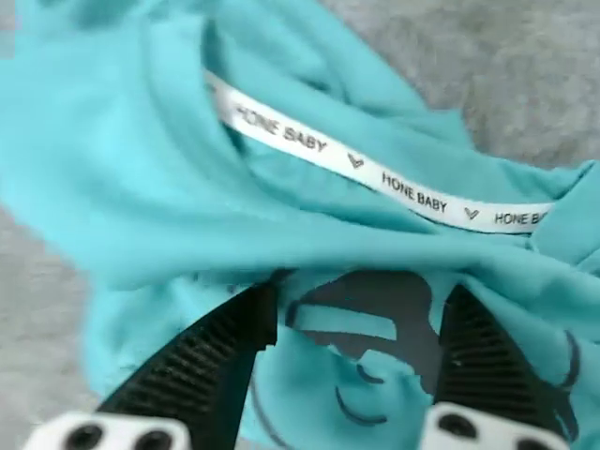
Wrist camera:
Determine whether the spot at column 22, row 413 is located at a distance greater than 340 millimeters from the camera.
no

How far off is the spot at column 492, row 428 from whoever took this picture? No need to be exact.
around 72 millimeters

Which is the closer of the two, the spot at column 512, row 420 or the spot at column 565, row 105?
the spot at column 512, row 420

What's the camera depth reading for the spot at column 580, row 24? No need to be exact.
around 155 millimeters

